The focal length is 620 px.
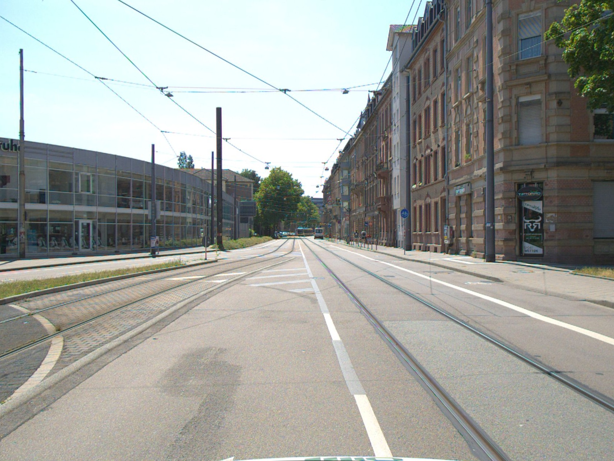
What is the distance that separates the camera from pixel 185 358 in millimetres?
7515

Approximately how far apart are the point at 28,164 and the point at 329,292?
32.7m

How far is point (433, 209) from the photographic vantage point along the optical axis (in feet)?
139

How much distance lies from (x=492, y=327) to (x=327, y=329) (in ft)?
8.80

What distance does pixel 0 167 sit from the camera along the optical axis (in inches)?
1639

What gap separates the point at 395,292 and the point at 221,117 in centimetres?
4541

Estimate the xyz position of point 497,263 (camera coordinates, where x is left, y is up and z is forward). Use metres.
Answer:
(-8.04, -1.32, 25.97)

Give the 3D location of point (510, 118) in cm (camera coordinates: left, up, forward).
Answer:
(-914, 478, 2756)

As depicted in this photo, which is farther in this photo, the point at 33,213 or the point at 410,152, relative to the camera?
the point at 410,152

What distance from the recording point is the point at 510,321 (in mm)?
10830

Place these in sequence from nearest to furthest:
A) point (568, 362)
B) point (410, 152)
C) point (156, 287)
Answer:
1. point (568, 362)
2. point (156, 287)
3. point (410, 152)

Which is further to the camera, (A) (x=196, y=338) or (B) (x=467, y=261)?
(B) (x=467, y=261)

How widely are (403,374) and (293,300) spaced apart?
7.30 metres

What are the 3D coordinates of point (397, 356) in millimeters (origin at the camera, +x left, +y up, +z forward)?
(-1127, -1499, 7706)

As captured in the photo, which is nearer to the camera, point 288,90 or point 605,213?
point 288,90

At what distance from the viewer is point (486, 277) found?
836 inches

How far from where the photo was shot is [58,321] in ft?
35.7

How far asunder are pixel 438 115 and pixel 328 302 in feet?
97.0

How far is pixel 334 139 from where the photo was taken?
27586mm

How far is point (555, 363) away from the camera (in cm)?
728

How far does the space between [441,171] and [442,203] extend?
195cm

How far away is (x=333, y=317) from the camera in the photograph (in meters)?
11.2

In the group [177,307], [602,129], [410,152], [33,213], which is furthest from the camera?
[410,152]
